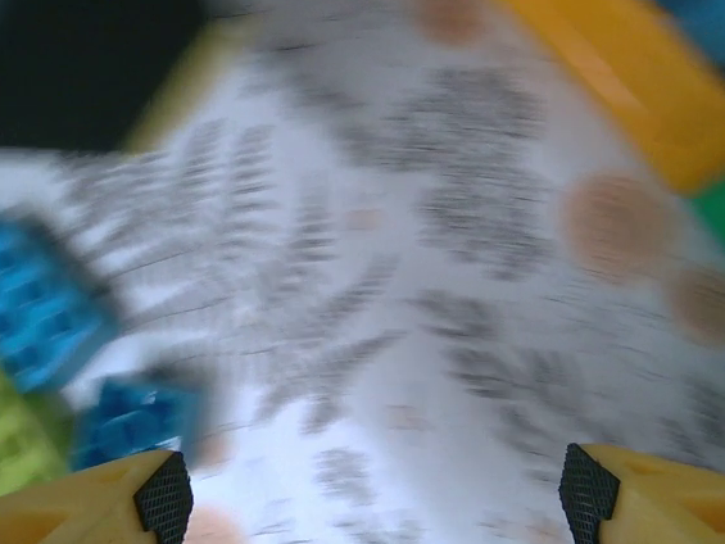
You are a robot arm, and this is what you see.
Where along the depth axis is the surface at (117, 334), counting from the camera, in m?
0.191 metres

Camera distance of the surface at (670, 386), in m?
0.171 metres

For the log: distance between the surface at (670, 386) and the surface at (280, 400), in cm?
13.8 centimetres

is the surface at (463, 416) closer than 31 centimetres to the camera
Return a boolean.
true

